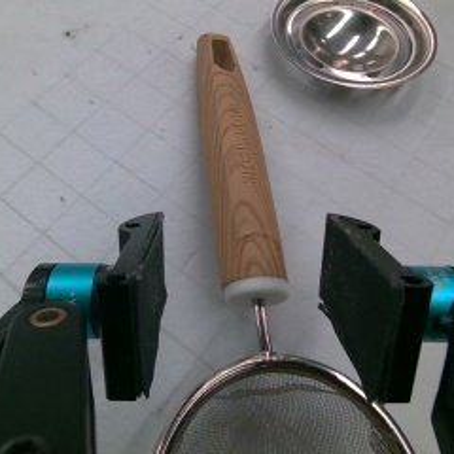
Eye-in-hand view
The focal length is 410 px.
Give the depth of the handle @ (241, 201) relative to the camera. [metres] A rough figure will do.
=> 0.13
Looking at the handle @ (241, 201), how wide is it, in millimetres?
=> 21
